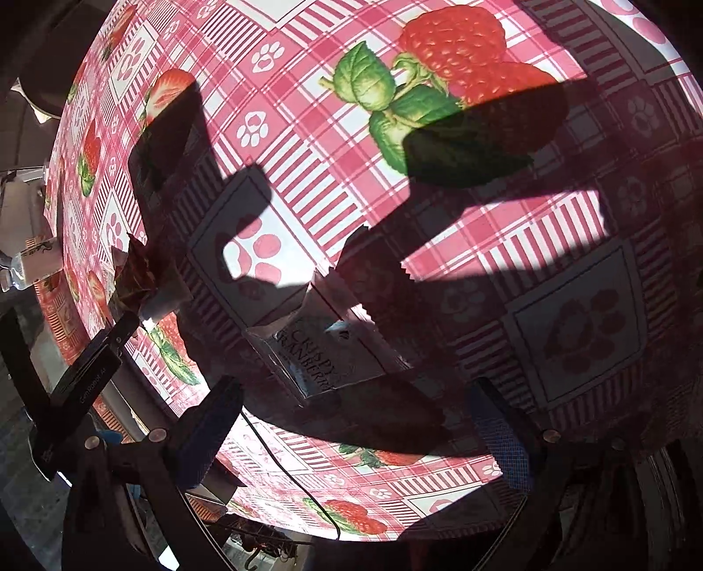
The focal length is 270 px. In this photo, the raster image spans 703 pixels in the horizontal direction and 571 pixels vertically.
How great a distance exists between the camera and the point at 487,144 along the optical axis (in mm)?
73

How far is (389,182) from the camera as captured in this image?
9.1 centimetres

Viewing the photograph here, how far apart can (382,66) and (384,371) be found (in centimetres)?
12.9

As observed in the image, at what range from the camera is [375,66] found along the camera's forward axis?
74 mm

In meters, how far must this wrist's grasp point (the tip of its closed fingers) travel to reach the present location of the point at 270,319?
0.050

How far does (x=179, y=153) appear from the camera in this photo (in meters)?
0.120

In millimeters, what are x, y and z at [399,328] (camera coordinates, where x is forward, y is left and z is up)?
(111, -20, -14)

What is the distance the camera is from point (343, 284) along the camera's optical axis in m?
0.113

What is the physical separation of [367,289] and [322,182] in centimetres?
4.6

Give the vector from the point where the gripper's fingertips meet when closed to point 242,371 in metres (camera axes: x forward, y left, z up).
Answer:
(0.033, 0.073, -0.013)

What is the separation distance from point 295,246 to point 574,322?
4.82 inches

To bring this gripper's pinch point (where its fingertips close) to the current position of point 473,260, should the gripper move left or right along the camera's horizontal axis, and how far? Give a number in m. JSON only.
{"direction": "right", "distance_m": 0.042}

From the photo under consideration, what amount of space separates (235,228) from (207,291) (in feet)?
0.160

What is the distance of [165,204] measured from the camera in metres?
0.138

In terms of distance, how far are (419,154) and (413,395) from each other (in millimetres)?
104

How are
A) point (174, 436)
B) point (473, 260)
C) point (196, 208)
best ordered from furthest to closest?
point (196, 208) → point (473, 260) → point (174, 436)

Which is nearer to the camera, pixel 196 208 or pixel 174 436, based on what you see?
pixel 174 436

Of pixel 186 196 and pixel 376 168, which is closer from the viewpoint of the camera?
pixel 376 168

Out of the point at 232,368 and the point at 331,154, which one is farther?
the point at 232,368

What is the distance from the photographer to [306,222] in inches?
4.29

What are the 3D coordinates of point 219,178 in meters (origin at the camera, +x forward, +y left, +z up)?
(0.116, 0.067, 0.058)

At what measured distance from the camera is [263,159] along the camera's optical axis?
0.343 ft

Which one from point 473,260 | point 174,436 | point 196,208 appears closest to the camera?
point 174,436

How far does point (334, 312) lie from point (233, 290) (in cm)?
6.1

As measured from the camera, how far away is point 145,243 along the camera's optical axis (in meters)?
0.158

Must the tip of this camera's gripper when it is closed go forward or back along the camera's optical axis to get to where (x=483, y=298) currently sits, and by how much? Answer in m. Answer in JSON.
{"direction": "back", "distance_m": 0.035}

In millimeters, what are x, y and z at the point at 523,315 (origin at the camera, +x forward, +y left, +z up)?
(90, -66, -8)
